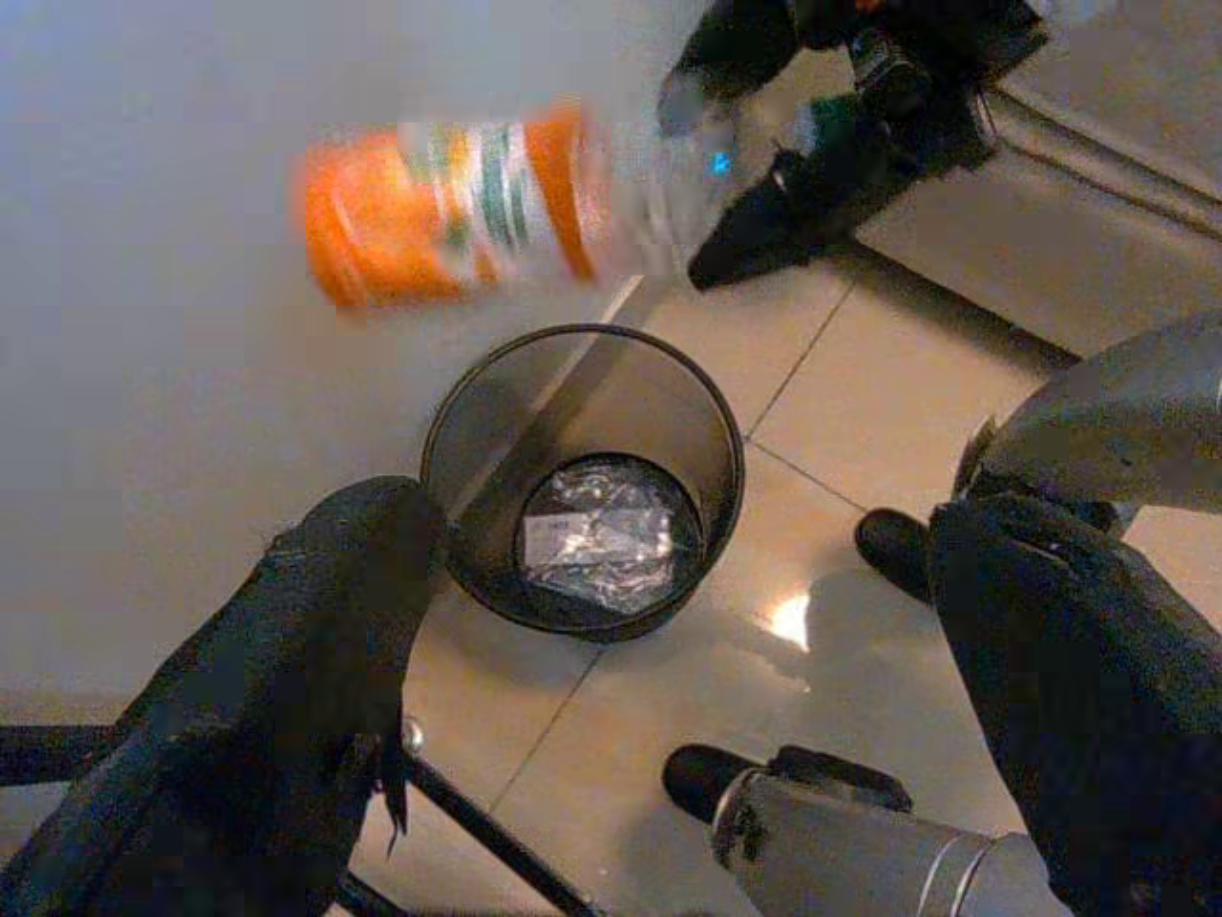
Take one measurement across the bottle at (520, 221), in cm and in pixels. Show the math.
True size ≈ 4.7 cm
Edges: (509, 123), (527, 283)
Size in the image = √((527 - 509)² + (283 - 123)²) = 161 px
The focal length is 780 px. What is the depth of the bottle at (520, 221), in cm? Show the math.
Depth = focal length × true size / size in the image = 780 × 4.7 / 161 = 22.8 cm
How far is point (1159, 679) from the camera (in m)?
0.066
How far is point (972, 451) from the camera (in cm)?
53.0
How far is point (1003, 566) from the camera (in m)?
0.083
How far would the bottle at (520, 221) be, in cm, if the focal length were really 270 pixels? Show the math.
Depth = focal length × true size / size in the image = 270 × 4.7 / 161 = 7.9 cm
